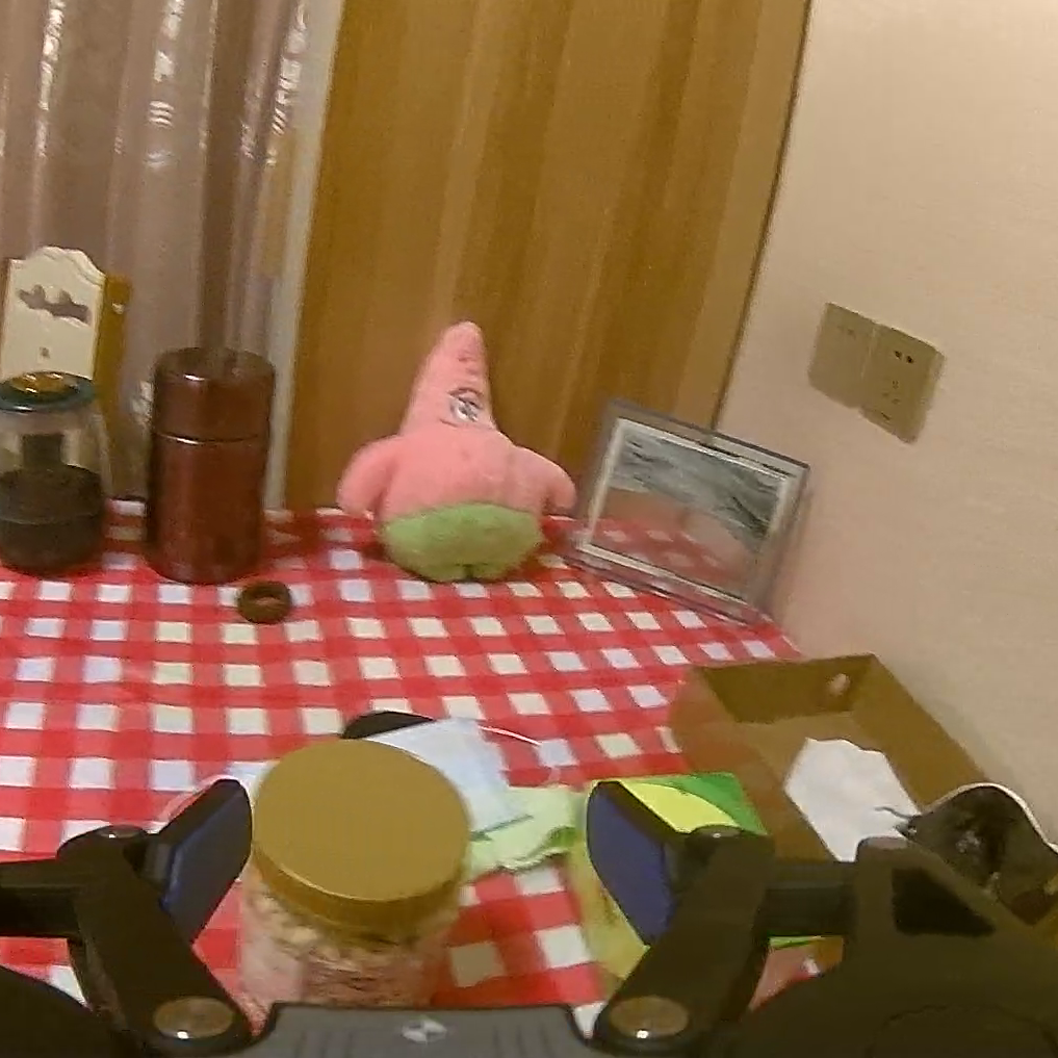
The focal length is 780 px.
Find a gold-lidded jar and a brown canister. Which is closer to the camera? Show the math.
Gold-lidded jar: pixel (358, 832), depth ≈ 29.7 cm
Brown canister: pixel (213, 396), depth ≈ 59.6 cm
Compare the depths: 29.7 < 59.6
Answer: gold-lidded jar
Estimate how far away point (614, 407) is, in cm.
74.5
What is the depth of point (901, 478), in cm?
59.2
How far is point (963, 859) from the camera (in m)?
0.380
